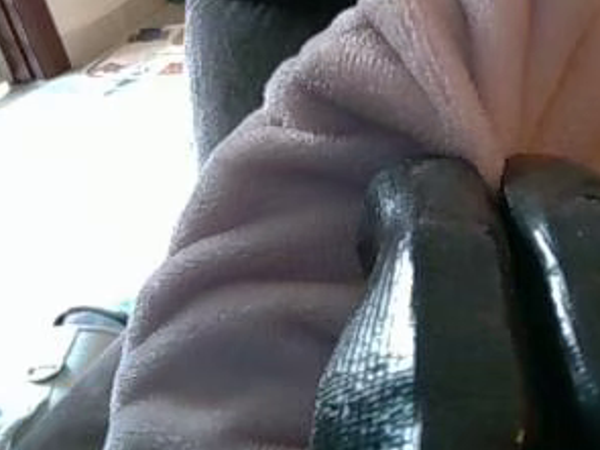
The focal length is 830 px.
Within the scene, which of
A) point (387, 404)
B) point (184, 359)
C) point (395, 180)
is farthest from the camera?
point (184, 359)

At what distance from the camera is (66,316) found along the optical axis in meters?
1.138

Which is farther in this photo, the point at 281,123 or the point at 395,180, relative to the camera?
the point at 281,123

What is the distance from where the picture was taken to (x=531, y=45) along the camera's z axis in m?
0.108

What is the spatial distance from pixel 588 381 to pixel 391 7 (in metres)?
0.064

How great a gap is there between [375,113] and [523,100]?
20 millimetres

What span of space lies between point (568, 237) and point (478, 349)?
0.056 ft

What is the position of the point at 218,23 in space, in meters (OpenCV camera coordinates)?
(-0.047, -0.119, 0.489)

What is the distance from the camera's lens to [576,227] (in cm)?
7.2

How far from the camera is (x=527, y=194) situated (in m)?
0.086

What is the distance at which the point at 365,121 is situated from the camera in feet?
0.355

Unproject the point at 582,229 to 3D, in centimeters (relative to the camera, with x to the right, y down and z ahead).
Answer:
(2.6, 0.0, 7.2)

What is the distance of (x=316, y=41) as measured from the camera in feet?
0.384

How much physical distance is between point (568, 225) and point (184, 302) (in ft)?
0.206

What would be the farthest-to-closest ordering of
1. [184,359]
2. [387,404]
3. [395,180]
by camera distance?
[184,359]
[395,180]
[387,404]

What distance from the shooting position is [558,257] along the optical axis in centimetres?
6.9

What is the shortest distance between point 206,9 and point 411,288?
0.457 m

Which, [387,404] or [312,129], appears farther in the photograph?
[312,129]

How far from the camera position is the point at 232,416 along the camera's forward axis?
0.366 ft

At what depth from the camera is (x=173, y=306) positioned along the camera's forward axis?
0.120 meters

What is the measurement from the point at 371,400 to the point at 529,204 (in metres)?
0.032

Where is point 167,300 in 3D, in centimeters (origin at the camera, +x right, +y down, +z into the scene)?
(-1.8, 1.0, 12.0)
